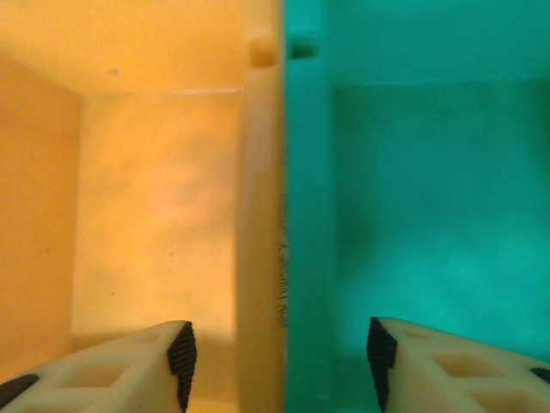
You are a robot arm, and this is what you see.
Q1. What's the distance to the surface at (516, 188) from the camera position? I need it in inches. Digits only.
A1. 5.5

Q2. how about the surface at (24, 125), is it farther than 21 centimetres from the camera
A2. No.

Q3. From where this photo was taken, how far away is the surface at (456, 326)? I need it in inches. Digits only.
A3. 5.5

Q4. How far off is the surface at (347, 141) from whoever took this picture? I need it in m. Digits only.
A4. 0.150

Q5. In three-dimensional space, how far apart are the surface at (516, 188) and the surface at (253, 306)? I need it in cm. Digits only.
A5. 12.9

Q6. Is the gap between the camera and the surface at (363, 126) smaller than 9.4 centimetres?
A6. No.

